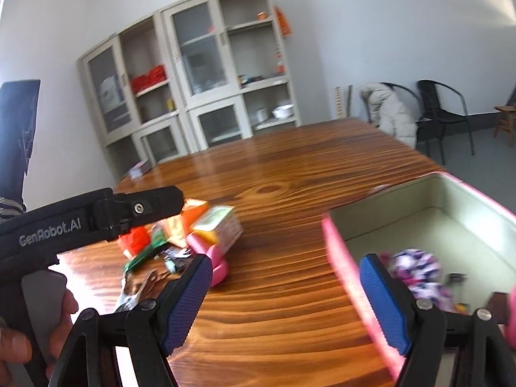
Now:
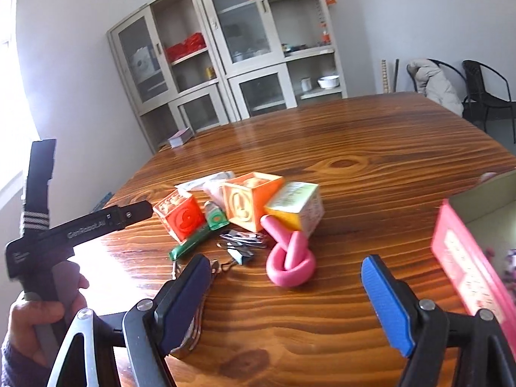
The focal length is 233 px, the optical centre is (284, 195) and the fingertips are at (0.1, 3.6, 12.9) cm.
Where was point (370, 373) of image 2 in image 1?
[263, 355]
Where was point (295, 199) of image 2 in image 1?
[213, 219]
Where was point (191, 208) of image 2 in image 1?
[140, 231]
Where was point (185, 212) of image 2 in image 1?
[135, 233]
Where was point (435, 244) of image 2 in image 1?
[327, 252]
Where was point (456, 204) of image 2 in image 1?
[345, 216]
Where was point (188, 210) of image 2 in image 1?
[138, 231]
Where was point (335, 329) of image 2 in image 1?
[238, 320]
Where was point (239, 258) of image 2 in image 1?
[173, 268]
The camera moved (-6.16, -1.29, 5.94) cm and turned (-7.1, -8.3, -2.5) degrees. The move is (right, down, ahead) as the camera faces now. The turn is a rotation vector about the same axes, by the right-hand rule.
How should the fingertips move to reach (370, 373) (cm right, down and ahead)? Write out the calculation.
Match in image 1: (263, 355)
Lens distortion: too large to triangulate
Depth by eye ≈ 12.5 cm
Right of the camera ≈ 6.3 cm
Down from the camera ≈ 13.1 cm
From the fingertips = (right, down, depth) - fingertips = (6.3, 13.1, 12.5) - (0.1, 3.6, 12.9) = (6.2, 9.5, -0.4) cm
Between the fingers? no
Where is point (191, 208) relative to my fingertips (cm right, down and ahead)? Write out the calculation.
Match in image 1: (140, 231)
Lens distortion: too large to triangulate
Depth by eye ≈ 30.4 cm
Right of the camera ≈ -12.9 cm
Down from the camera ≈ 1.9 cm
From the fingertips = (right, down, depth) - fingertips = (-12.9, 1.9, 30.4) - (0.1, 3.6, 12.9) = (-13.0, -1.7, 17.5) cm
Between the fingers? no
